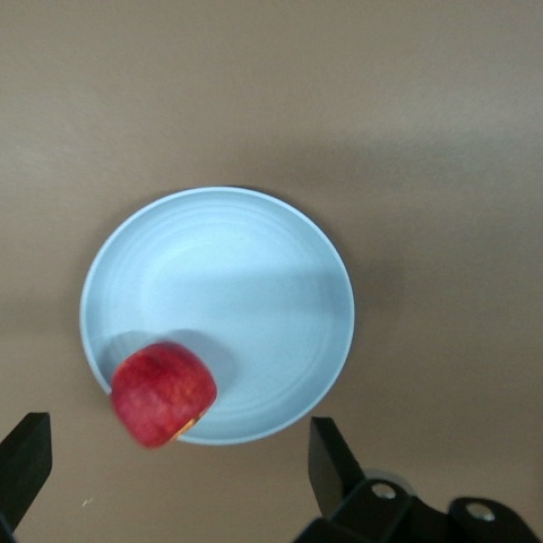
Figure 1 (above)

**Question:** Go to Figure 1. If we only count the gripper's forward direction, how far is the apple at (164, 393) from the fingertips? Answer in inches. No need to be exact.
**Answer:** 5 in.

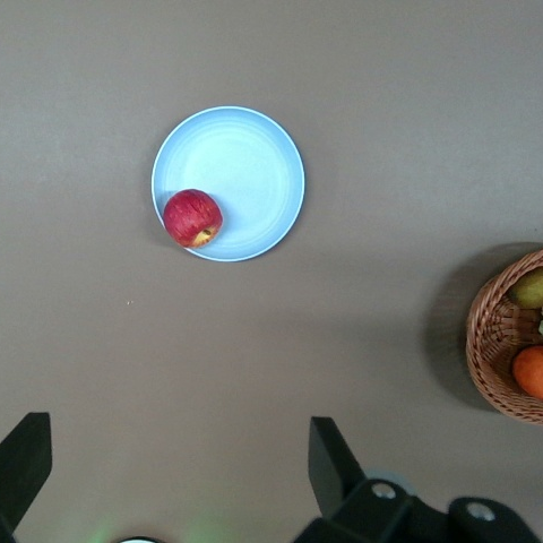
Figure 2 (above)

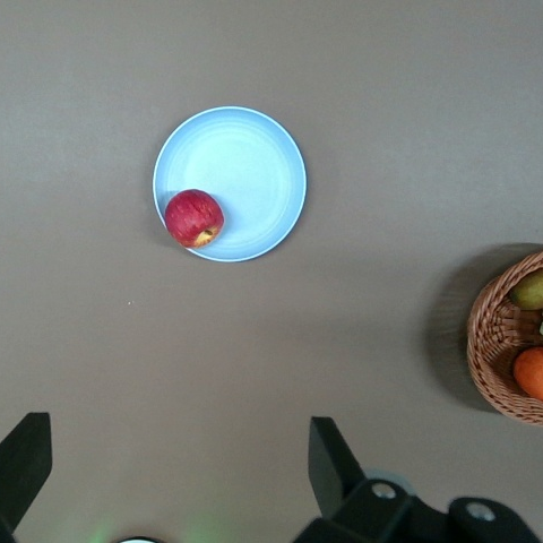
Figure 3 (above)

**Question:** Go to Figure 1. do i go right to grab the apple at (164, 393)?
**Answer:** No.

